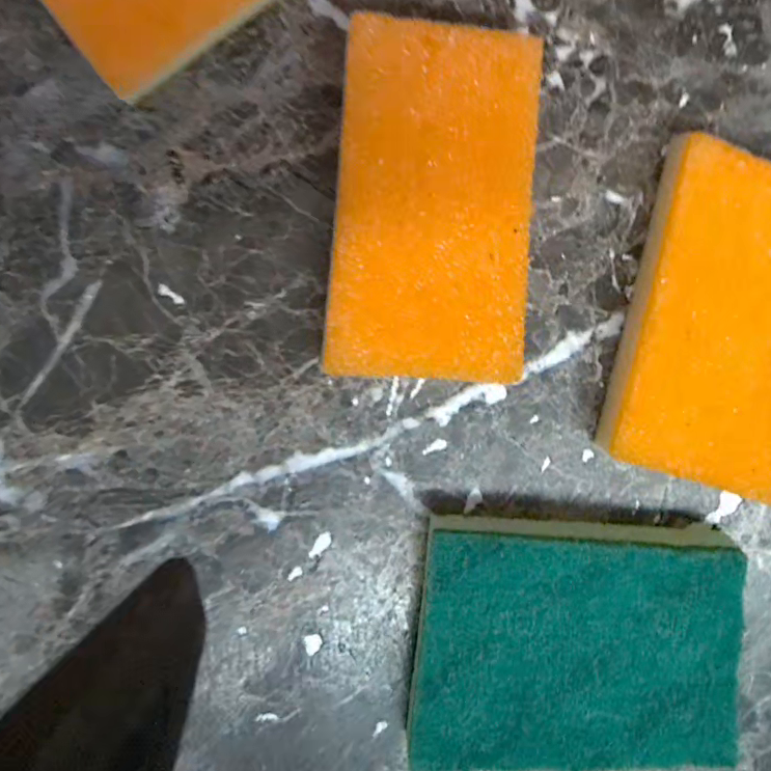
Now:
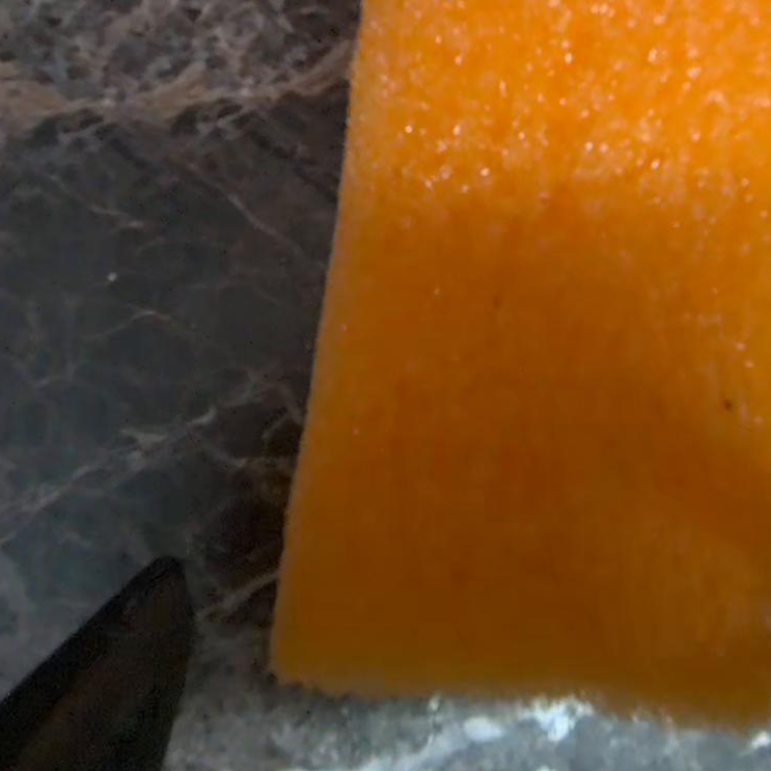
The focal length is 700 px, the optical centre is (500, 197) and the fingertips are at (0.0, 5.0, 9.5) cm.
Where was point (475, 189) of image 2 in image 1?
[388, 184]
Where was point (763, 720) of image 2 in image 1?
[515, 379]
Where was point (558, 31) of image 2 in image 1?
[415, 122]
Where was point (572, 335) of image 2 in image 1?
[430, 237]
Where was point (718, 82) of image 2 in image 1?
[477, 136]
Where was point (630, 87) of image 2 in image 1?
[444, 141]
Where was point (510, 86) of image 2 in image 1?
[399, 144]
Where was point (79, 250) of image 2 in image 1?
[224, 227]
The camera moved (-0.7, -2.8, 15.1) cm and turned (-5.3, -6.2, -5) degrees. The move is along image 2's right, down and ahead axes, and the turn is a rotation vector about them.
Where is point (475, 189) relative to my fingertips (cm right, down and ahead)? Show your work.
Match in image 1: (388, 184)
Lens distortion: small
With the camera's turn undone = (388, 184) rotated by (5.3, 6.2, 5) degrees = (469, 113)
Disparity in y = 113 - 189 = -76 px
Pixels from centre = 113 - 197 = -84 px
Depth = (focal length * move down - pixels from centre * move ahead) / disparity = (700 * (-2.8) - (-84) * 15.1) / (-76) = (-1960 - (-1268.4)) / (-76) = -691.6 / (-76) = 9.1 cm
Right of the camera = (x - centre x) * depth / focal length = (475 - 500) * 9.1 / 700 = -0.3 cm
Down from the camera = (y - centre y) * depth / focal length = (189 - 197) * 9.1 / 700 = -0.1 cm
From the fingertips = (right, down, depth) - fingertips = (-0.3, -0.1, 9.1) - (0.0, 5.0, 9.5) = (-0.3, -5.1, -0.4) cm
Between the fingers? no
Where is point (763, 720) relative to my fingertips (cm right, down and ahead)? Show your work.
Match in image 1: (515, 379)
Lens distortion: small
With the camera's turn undone = (515, 379) rotated by (5.3, 6.2, 5) degrees = (577, 316)
Disparity in y = 316 - 720 = -404 px
Pixels from centre = 316 - 197 = 119 px
Depth = (focal length * move down - pixels from centre * move ahead) / disparity = (700 * (-2.8) - 119 * 15.1) / (-404) = (-1960 - 1796.9) / (-404) = -3756.9 / (-404) = 9.3 cm
Right of the camera ~ 3.5 cm
Down from the camera ~ 6.5 cm
From the fingertips = (right, down, depth) - fingertips = (3.5, 6.5, 9.3) - (0.0, 5.0, 9.5) = (3.5, 1.5, -0.2) cm
Between the fingers? maybe
